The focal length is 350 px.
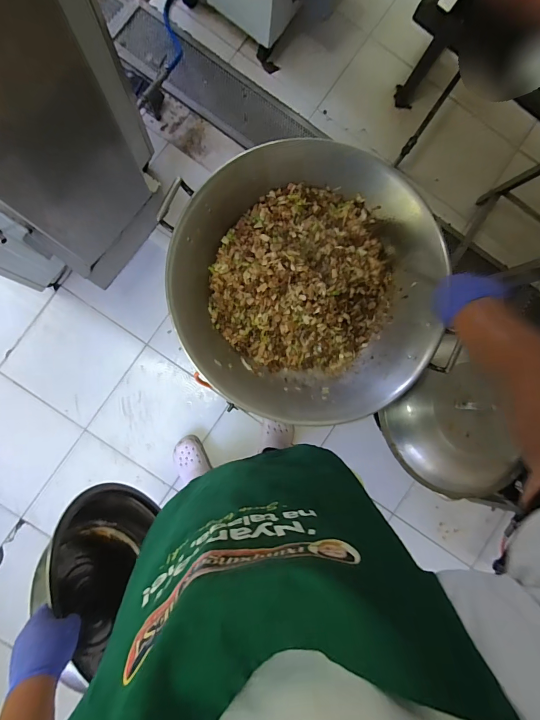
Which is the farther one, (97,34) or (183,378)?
(183,378)

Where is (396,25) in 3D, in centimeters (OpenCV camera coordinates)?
(49.4, -130.4, 137.9)

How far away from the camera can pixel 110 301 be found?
133.7cm

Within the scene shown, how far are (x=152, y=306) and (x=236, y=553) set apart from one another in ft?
3.943

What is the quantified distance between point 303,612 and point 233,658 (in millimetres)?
50

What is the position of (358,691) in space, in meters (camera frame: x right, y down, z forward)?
(0.048, 0.179, 0.191)

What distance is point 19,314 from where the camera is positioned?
134.2cm

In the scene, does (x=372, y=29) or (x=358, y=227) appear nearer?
(x=358, y=227)

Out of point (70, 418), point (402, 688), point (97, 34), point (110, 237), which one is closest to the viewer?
point (402, 688)

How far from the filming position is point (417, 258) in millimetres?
888

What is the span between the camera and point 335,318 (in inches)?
36.92

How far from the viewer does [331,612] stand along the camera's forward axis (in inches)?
8.10

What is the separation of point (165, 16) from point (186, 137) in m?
0.479

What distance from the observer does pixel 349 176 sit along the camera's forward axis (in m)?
0.877

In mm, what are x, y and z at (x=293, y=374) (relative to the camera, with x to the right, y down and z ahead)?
(63, 40, 955)

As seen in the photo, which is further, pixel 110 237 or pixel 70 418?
pixel 70 418

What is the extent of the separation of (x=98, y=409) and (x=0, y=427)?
0.365 metres

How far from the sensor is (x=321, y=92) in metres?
1.414

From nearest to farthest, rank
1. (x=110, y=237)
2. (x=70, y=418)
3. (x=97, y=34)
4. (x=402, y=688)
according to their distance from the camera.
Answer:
1. (x=402, y=688)
2. (x=97, y=34)
3. (x=110, y=237)
4. (x=70, y=418)

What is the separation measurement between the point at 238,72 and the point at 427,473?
5.288 ft

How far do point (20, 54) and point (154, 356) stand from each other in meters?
0.896

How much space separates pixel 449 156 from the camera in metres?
1.472

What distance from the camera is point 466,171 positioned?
1515 millimetres
